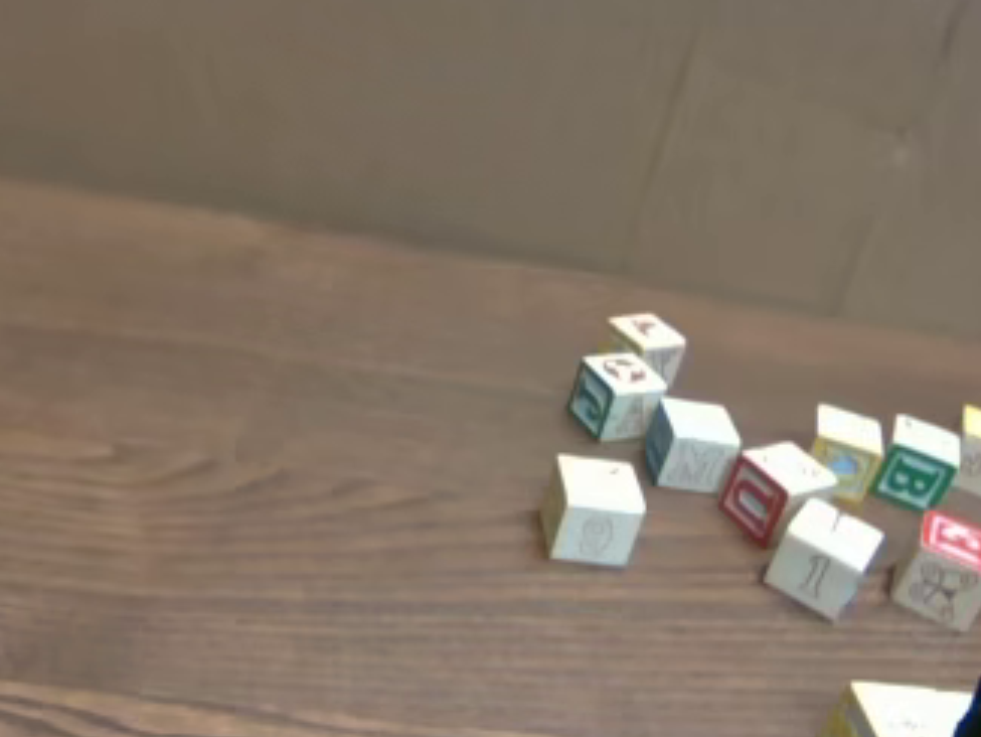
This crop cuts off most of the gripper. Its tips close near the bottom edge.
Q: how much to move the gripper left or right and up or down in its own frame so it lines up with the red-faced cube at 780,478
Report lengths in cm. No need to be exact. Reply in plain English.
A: The alignment correction needed for the red-faced cube at 780,478 in gripper coordinates is 14 cm to the right and 14 cm down.
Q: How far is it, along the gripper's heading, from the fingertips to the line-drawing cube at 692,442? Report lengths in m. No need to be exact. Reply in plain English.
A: In the pointing direction, the distance still to close between the jaws and the line-drawing cube at 692,442 is 0.29 m.
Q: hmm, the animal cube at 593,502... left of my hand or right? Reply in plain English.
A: The animal cube at 593,502 lies to the gripper's right.
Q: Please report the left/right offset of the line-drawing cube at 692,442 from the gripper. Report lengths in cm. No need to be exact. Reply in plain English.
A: Lining my fingers up with the line-drawing cube at 692,442 takes a sideways move of 11 cm to the right.
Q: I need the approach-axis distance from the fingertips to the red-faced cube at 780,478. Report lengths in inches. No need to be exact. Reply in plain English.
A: The fingertips would come level with the red-faced cube at 780,478 after a forward move of 11 in.
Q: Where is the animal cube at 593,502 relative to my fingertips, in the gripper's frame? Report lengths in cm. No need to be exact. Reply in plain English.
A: The TCP reaches the animal cube at 593,502 after a tool-frame translation of 6 cm to the right, 13 cm down and 23 cm forward.
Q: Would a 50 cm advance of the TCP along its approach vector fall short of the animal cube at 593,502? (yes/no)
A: no
